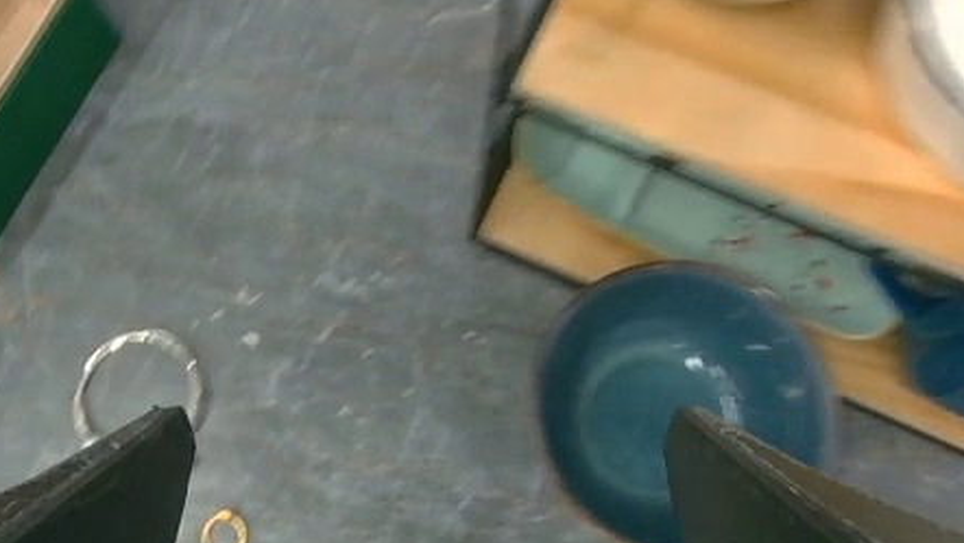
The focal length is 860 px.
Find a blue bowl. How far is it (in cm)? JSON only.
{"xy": [655, 341], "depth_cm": 44.0}
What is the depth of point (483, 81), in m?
0.502
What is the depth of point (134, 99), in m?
0.499
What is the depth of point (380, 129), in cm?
49.4
